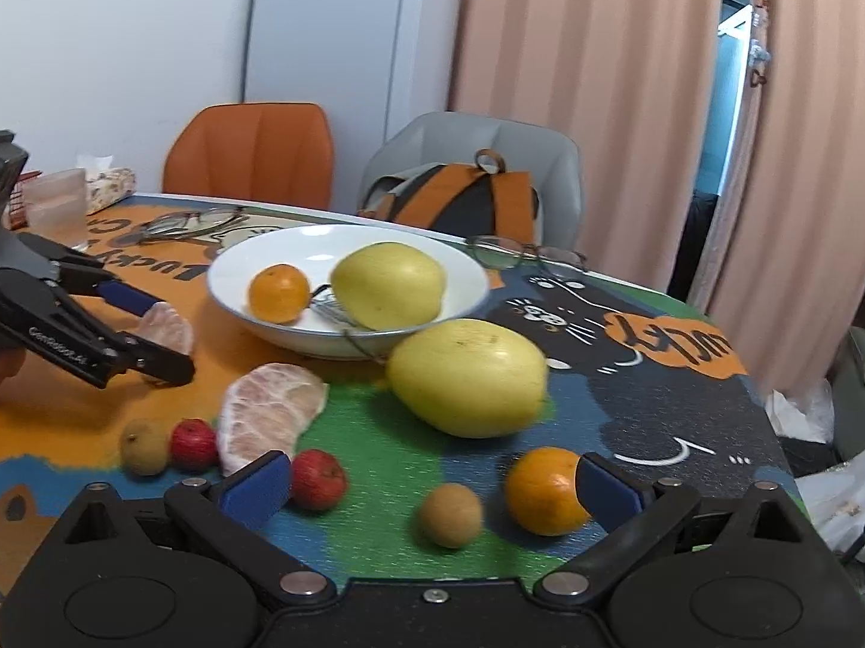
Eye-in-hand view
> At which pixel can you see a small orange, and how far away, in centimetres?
(x=545, y=500), 17 cm
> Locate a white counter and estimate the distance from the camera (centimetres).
There isn't a white counter in this view.
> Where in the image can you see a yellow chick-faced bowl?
No yellow chick-faced bowl in view, so I can't say.
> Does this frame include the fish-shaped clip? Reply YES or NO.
NO
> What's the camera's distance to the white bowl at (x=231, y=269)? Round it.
About 31 cm.
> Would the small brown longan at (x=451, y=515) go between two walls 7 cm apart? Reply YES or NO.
YES
